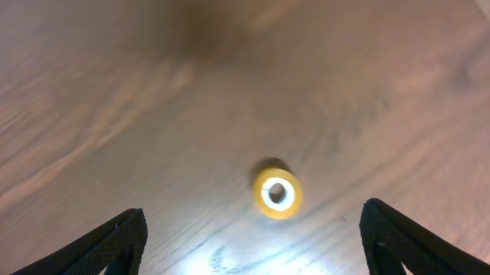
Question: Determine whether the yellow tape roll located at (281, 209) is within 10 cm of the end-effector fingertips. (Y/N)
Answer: N

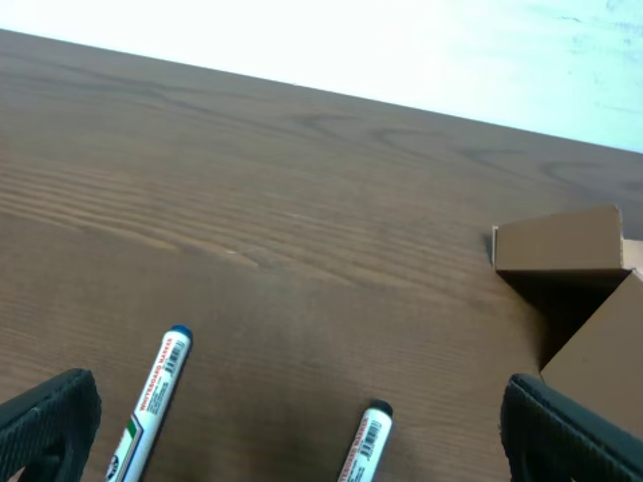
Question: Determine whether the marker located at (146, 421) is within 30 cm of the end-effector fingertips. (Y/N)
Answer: Y

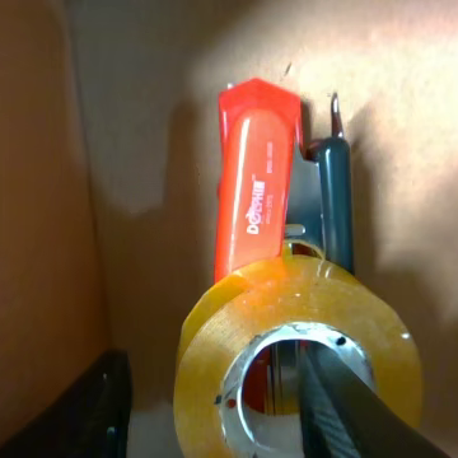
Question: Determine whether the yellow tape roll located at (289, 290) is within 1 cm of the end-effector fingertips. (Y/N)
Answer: N

